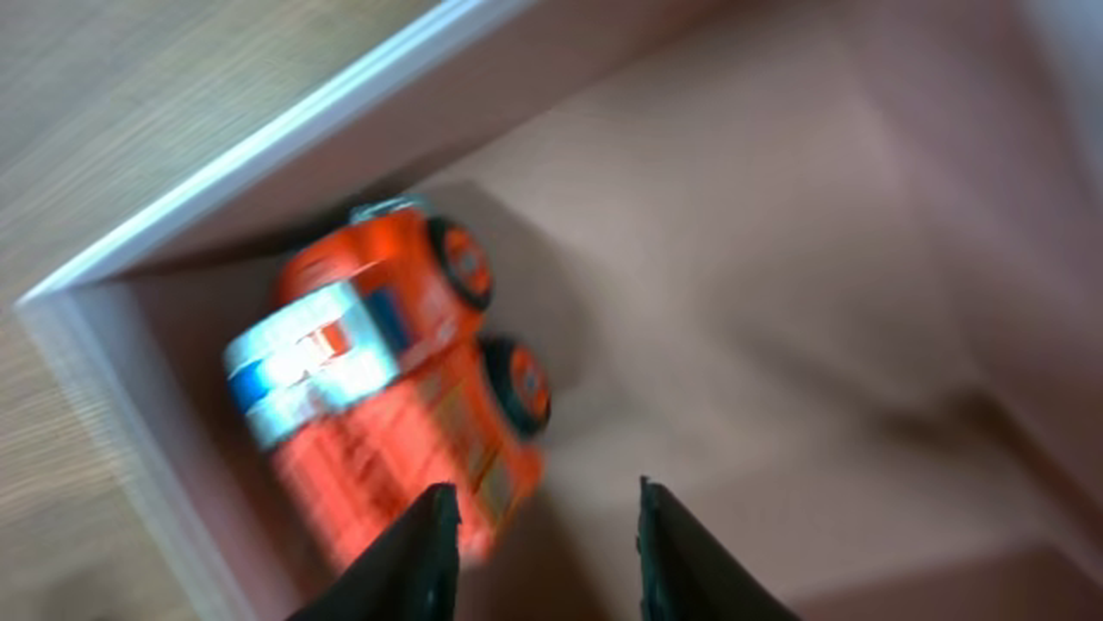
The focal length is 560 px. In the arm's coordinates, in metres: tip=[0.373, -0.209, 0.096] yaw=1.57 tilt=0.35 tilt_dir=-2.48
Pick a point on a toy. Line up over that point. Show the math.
Toy: pixel (397, 404)
Spot straight below the gripper: (615, 359)
Error right in the picture ≈ -0.047 m
Error up in the picture ≈ 0.002 m
Picture right, in the arm's axes = (cos(yaw), sin(yaw)) = (cos(1.57), sin(1.57)) = (0.001, 1.000)
Picture up, in the arm's axes = (-sin(yaw), cos(yaw)) = (-1.000, 0.001)
Move = error right · picture right + error up · picture up = -0.047 · (0.001, 1.000) + 0.002 · (-1.000, 0.001) = (-0.002, -0.047) m
Goal = tip + move = (0.373, -0.209) + (-0.002, -0.047) = (0.371, -0.256) m
Length of the move = √((-0.002)² + (-0.047)²) = 0.047 m
Lined up already (within 0.02 m)? 0.047 ≥ 0.02, so no
